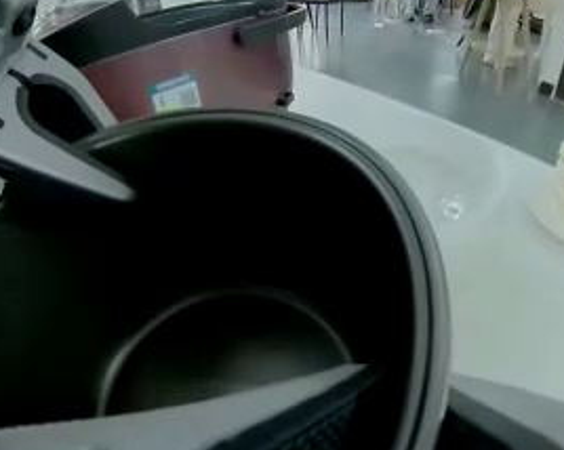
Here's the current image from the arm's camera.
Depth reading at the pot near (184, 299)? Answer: Its depth is about 22 cm.
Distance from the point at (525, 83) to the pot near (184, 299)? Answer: Roughly 255 cm.
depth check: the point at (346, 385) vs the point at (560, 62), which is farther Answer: Probably the point at (560, 62).
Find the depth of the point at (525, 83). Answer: 169 cm.
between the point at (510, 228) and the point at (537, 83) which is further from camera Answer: Farther: the point at (537, 83)
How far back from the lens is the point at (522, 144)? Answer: Close to 123 cm.
